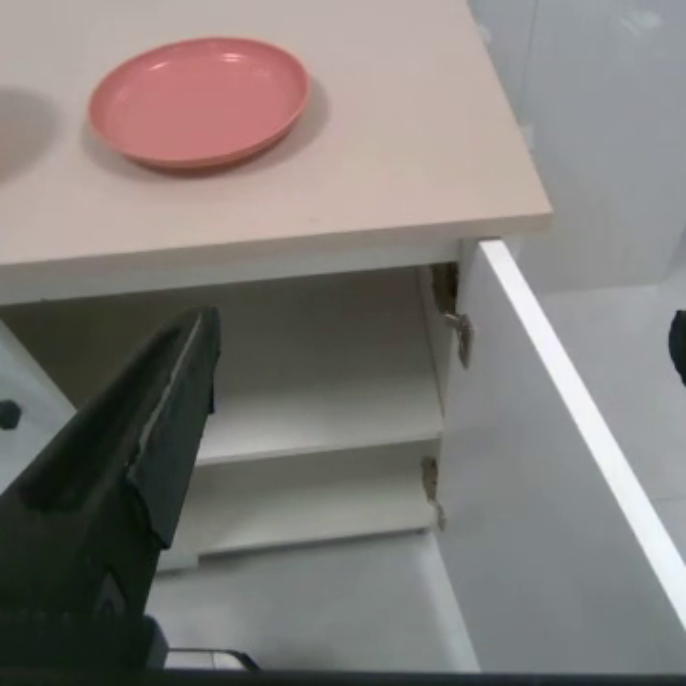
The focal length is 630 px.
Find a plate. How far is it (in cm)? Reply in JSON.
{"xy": [201, 101], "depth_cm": 50.8}
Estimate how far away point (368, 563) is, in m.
1.025
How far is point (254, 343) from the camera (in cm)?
80.8
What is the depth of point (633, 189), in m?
1.212
